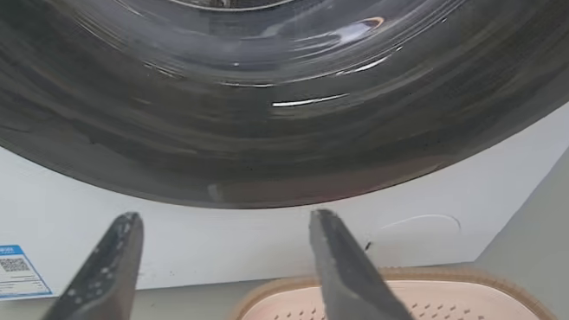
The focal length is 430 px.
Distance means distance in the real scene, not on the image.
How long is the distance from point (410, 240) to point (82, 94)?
403 mm

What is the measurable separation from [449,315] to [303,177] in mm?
250

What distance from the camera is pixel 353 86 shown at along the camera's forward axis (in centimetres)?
30.2

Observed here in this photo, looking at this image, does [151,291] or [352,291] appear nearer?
[352,291]

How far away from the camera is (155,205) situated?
39.5 centimetres

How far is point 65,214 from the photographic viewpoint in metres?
0.384

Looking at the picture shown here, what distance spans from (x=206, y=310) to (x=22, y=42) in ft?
1.293

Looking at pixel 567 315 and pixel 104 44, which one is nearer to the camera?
pixel 104 44

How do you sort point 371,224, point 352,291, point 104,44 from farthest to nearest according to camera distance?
point 371,224, point 104,44, point 352,291

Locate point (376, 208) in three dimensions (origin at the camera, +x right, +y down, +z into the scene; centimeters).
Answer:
(9.7, 5.3, 46.0)

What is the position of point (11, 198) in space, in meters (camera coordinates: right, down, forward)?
(-0.249, 0.034, 0.357)

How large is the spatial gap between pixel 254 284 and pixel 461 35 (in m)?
0.396

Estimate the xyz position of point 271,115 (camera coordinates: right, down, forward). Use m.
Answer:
(-0.010, -0.032, 0.306)

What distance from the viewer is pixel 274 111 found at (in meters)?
0.305

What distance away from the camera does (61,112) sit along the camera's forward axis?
268 mm

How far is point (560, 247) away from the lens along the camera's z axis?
0.652 m

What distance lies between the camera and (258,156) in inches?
12.57

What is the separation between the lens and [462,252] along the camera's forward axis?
0.565 meters

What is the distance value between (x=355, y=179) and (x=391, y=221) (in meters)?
0.167

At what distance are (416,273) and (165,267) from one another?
275 millimetres

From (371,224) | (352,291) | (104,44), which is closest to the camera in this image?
(352,291)

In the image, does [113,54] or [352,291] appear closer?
[352,291]

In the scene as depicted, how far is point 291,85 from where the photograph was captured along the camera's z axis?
0.986ft
